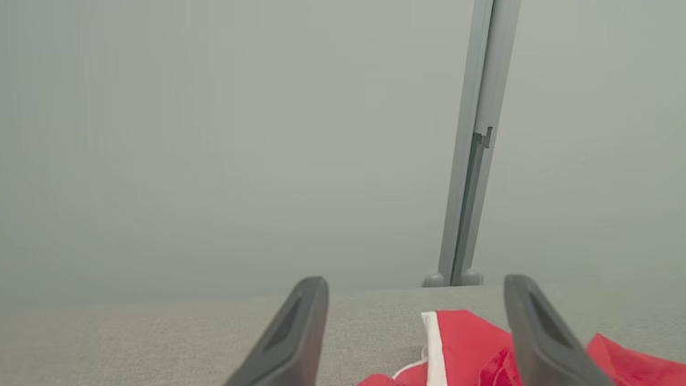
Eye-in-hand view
Question: Work out how far the point at (453, 317) is from the camera's viewpoint. Report lengths in centimetres. A rough figure will do.
Answer: Depth: 30 centimetres.

Question: Please tell me the depth of the point at (135, 33) as seen from the camera. Report lengths in centimetres. A rough figure will do.
Answer: It's about 60 centimetres away.

Question: The point at (502, 255) is less than 190 centimetres from camera, true?
Answer: yes

Question: At what distance from the camera does the point at (342, 179) appear, in centimetres? A rough figure will do.
Answer: That's 69 centimetres.

Question: So how far is the point at (91, 189) from the point at (502, 255), in centimetres? A rough figure will do.
Answer: 64 centimetres

Question: Depth reading at the point at (91, 189), in centimetres? A rough figure will do.
Answer: About 64 centimetres.

Question: What distance separates the point at (439, 54) from the point at (342, 179), in centimetres? A rough figure will do.
Answer: Around 23 centimetres, point to point.

Question: the depth at the point at (11, 294), in centimetres? A rough figure will do.
Answer: It's 66 centimetres away.

